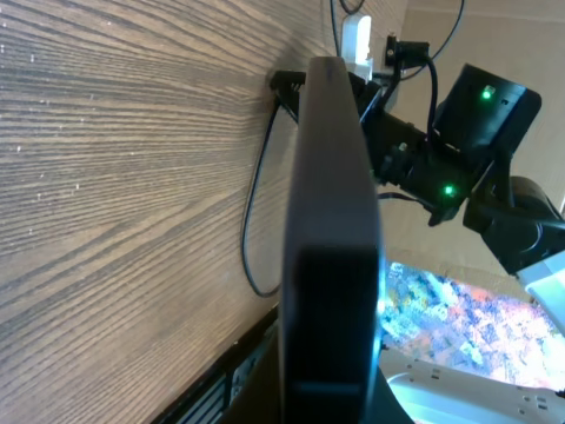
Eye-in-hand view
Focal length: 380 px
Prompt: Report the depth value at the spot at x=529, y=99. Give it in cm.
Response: 28.9

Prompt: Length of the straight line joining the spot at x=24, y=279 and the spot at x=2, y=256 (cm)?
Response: 1.9

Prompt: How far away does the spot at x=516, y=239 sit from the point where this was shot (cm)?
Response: 30.5

